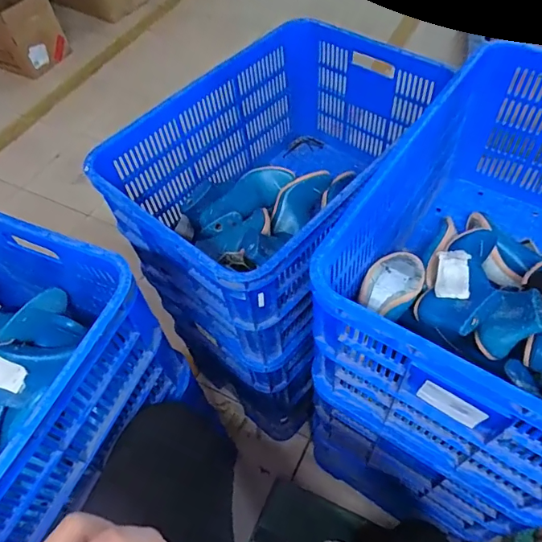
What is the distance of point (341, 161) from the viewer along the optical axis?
1183 mm

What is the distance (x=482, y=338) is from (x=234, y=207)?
0.586 meters

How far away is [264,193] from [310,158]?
25.2 cm

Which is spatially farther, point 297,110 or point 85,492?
point 297,110

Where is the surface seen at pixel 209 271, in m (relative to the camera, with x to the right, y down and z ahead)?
(-0.087, 0.001, 0.633)

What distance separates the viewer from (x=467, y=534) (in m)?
0.909

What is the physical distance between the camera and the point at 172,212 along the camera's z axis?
1010 millimetres

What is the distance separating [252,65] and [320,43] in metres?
0.180

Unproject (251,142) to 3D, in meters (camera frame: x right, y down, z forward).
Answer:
(-0.049, -0.318, 1.106)

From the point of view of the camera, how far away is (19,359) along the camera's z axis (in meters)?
0.660

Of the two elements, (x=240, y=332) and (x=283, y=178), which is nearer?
(x=240, y=332)

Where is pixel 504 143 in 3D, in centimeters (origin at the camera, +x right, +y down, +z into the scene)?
(47.5, -25.9, 90.7)

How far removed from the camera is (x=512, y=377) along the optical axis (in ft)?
2.115

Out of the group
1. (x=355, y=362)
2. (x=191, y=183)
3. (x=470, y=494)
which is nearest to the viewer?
(x=355, y=362)

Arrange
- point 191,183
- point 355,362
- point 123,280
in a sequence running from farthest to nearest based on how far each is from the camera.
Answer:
point 191,183, point 355,362, point 123,280

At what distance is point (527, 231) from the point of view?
941 millimetres

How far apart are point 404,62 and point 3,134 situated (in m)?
2.354

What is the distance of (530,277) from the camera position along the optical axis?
718 mm

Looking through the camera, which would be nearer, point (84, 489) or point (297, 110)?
point (84, 489)

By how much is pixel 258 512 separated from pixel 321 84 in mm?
1144

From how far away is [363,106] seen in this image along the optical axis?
1.075m

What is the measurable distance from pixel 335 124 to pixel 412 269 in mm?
582

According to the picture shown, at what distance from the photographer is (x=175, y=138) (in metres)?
0.915
